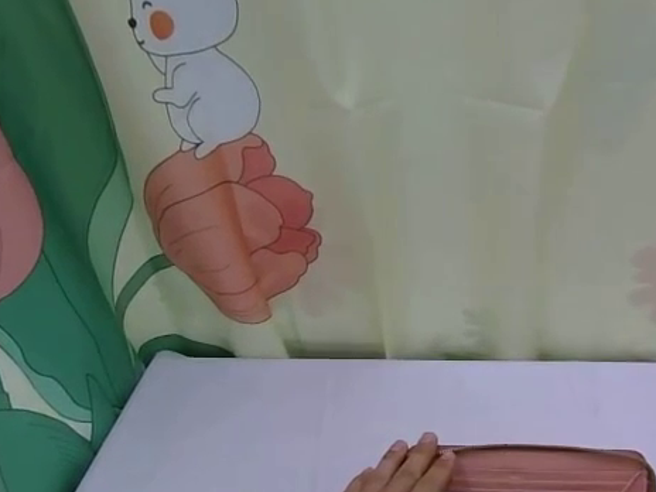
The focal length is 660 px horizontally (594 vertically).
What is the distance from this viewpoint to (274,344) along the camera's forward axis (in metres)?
0.81

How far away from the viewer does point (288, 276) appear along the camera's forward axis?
78.3 centimetres

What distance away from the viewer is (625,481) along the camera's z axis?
49.7 cm

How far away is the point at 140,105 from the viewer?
0.62 meters

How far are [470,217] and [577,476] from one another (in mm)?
294

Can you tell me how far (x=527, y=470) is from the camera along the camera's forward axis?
51.7 cm

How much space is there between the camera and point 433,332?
76.4 cm

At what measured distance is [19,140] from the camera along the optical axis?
65.7cm

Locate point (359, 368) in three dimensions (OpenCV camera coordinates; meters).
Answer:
(0.038, 0.163, 0.782)

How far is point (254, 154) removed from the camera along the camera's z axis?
0.69 metres

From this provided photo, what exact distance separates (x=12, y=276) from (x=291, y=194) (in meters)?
0.29

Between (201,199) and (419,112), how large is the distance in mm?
234

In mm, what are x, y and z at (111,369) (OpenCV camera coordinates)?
(-249, 157, 750)

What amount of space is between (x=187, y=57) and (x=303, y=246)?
242mm

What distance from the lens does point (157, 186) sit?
2.199 ft

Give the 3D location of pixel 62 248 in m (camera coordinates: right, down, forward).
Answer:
(-0.273, 0.005, 0.695)
